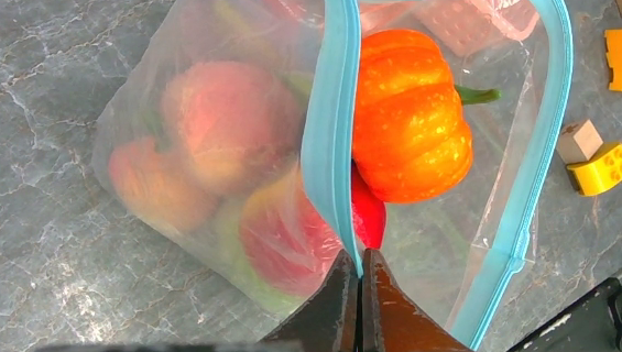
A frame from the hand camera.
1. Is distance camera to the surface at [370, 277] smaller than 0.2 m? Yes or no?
Yes
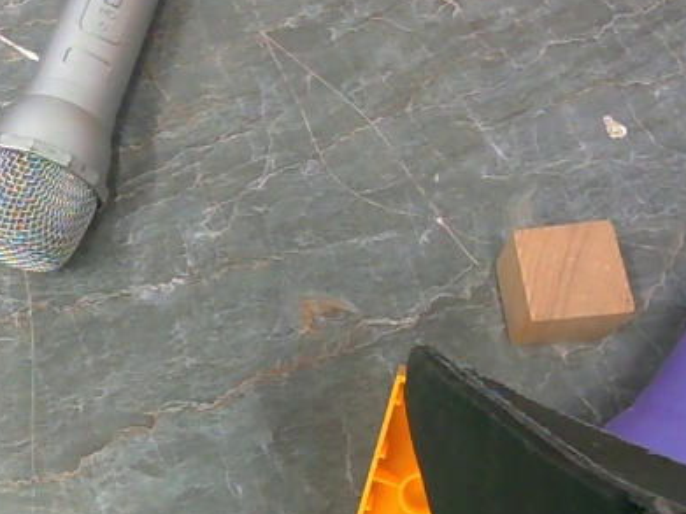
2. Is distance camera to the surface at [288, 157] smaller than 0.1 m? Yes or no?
No
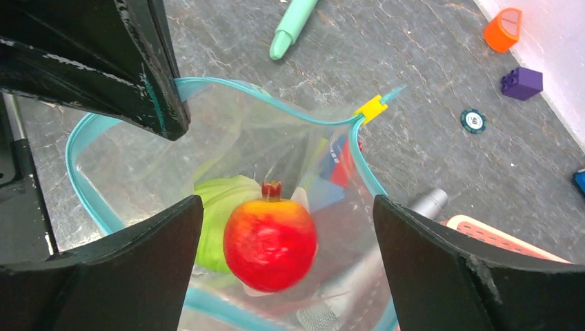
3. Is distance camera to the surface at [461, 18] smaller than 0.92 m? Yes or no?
Yes
